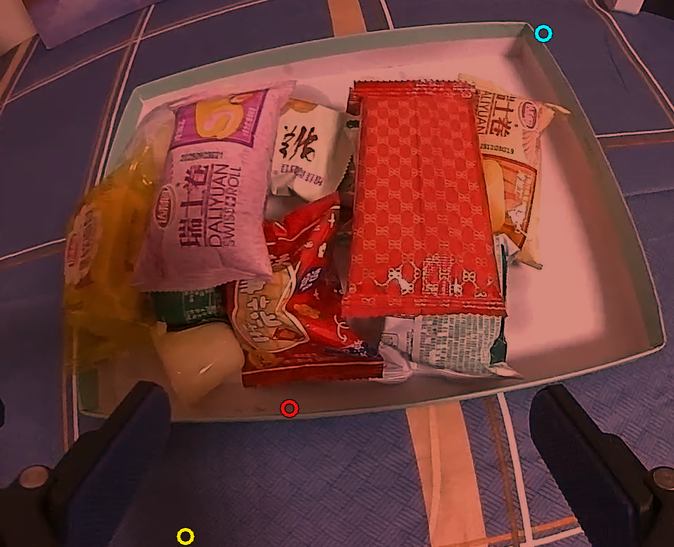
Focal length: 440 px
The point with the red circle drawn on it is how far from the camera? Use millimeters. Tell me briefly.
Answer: 203 mm.
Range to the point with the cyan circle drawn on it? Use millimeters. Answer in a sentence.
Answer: The point with the cyan circle drawn on it sits about 278 mm away.
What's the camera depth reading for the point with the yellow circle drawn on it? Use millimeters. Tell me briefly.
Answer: 184 mm.
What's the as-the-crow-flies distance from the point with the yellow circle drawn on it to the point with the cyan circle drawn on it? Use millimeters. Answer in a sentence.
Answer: My estimate is 417 mm.
